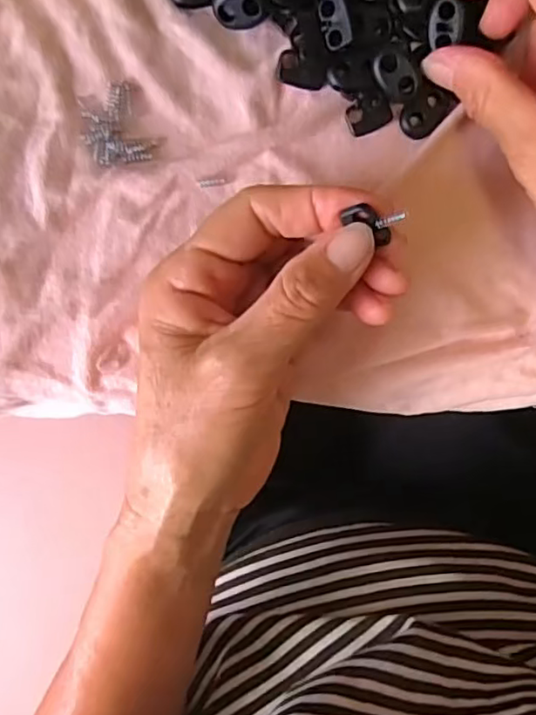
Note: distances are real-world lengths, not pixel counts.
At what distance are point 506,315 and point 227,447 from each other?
0.428 feet

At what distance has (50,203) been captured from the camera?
0.24 metres

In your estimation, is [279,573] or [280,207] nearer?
[280,207]

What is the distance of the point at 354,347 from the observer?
0.25 m

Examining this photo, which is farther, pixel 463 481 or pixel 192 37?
pixel 463 481

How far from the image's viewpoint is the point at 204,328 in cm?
20.8

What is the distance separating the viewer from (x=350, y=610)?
308mm

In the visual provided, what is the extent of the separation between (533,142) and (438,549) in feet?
0.74

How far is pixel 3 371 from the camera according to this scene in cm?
25.3

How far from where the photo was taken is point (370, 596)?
1.027ft

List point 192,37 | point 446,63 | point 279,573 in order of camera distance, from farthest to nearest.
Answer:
point 279,573 > point 192,37 > point 446,63

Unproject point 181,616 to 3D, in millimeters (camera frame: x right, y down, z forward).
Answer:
(-35, 108, 255)

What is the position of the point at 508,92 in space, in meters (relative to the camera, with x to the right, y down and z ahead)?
(0.082, -0.089, 0.201)

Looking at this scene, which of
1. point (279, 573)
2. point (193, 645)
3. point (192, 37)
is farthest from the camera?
point (279, 573)

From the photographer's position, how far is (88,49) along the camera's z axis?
0.24m

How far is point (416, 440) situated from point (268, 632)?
0.660 ft

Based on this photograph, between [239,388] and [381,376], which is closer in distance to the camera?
[239,388]

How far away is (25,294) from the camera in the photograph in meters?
0.25

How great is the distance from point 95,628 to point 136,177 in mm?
177

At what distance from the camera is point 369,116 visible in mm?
241

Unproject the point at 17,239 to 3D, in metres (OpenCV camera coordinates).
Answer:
(-0.093, -0.044, 0.246)

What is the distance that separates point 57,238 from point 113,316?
0.118ft

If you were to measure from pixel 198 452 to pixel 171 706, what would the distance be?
15.2 centimetres
